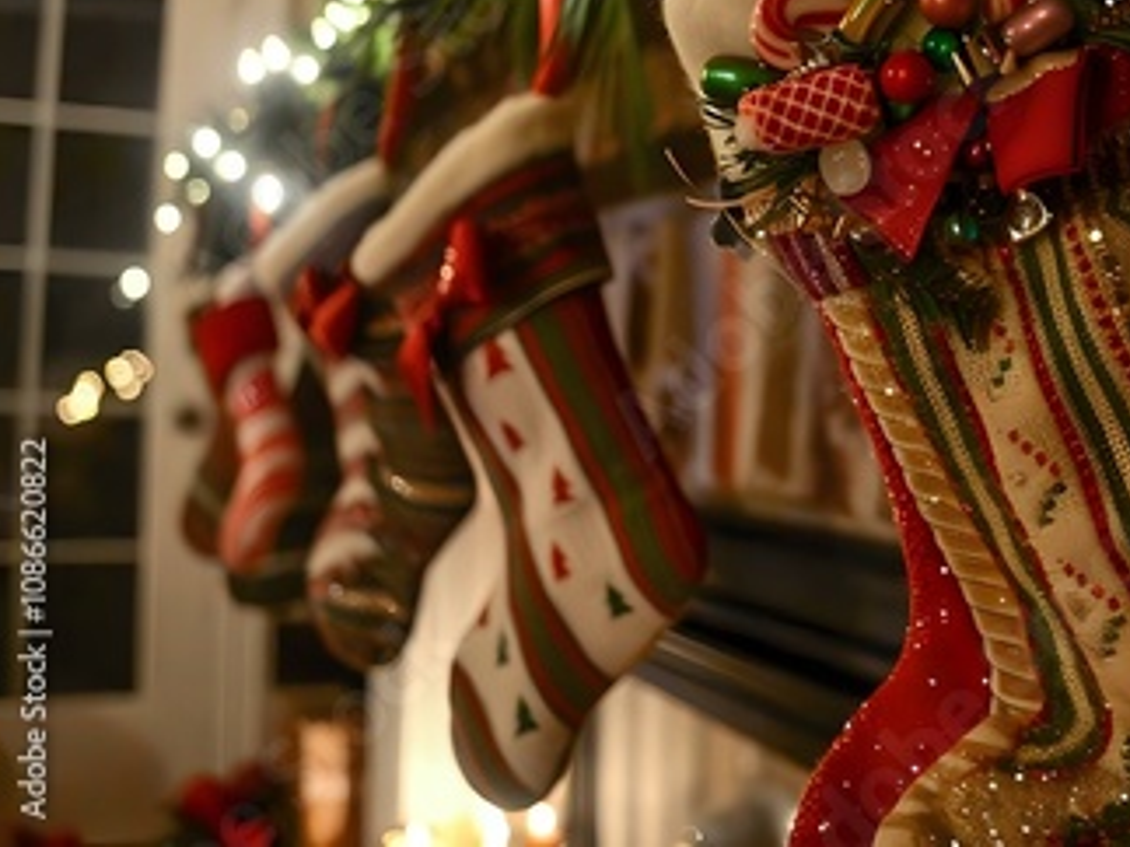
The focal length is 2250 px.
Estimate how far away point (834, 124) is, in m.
0.920
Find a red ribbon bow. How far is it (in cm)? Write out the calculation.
Pixel: (439, 309)
Edges: (414, 397), (474, 222)
Size in the image = √((474 − 414)² + (397 − 222)²) = 185 px
Actual size ≈ 10.4 cm
Depth = focal length × actual size ÷ size in the image = 2250 × 10.4 ÷ 185 = 126.5 cm
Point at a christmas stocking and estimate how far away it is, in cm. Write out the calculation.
Pixel: (537, 439)
Edges: (495, 110), (558, 775)
Size in the image = √((558 − 495)² + (775 − 110)²) = 668 px
Actual size ≈ 37.7 cm
Depth = focal length × actual size ÷ size in the image = 2250 × 37.7 ÷ 668 = 127.0 cm
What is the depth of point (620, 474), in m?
1.268
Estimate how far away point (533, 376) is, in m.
1.269
